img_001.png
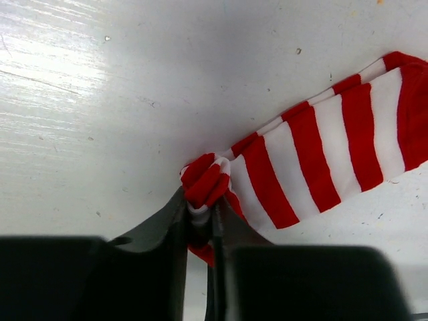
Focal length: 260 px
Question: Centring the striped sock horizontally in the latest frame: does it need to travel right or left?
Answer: left

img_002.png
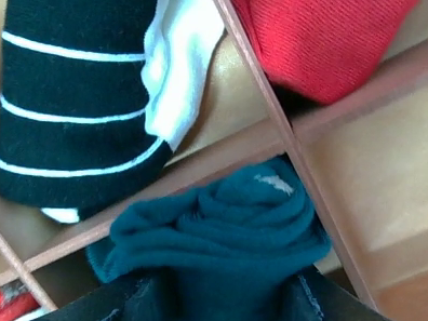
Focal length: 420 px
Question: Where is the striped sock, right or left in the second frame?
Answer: left

